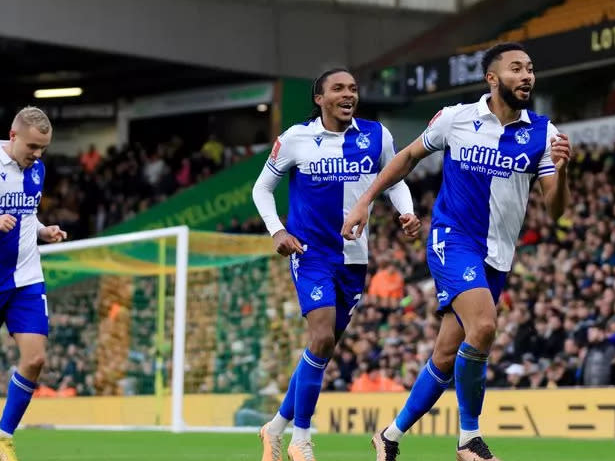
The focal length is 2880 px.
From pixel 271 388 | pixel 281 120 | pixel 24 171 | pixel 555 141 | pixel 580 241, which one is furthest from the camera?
pixel 281 120

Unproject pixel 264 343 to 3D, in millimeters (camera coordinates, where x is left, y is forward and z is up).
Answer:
(589, 39480, -1547)

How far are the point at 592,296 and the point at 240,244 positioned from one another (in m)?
5.71

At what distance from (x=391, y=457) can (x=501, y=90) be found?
2.26 meters

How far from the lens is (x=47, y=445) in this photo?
29.1 m

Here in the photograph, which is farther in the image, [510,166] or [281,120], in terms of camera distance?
[281,120]

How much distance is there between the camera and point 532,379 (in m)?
39.4

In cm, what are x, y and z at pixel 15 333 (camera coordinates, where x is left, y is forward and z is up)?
(196, 1934, -69)

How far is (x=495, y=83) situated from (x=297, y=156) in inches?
80.0

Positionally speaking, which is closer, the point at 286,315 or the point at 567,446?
the point at 567,446

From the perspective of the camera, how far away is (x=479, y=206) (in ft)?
55.3

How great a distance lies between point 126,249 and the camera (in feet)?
131

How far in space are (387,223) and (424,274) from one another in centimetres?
641

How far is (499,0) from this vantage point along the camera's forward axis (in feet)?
217

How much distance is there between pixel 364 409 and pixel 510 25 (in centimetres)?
2584

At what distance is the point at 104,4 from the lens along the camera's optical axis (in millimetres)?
62738

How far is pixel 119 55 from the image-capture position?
65988 millimetres

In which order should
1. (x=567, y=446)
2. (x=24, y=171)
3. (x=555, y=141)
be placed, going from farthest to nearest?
(x=567, y=446) → (x=24, y=171) → (x=555, y=141)

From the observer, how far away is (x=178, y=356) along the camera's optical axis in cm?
3687

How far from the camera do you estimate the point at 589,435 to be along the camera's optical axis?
34.6 metres

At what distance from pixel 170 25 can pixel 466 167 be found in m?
47.1

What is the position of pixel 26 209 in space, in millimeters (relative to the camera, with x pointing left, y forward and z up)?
(1900, 19508, 142)

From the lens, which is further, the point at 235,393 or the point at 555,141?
the point at 235,393
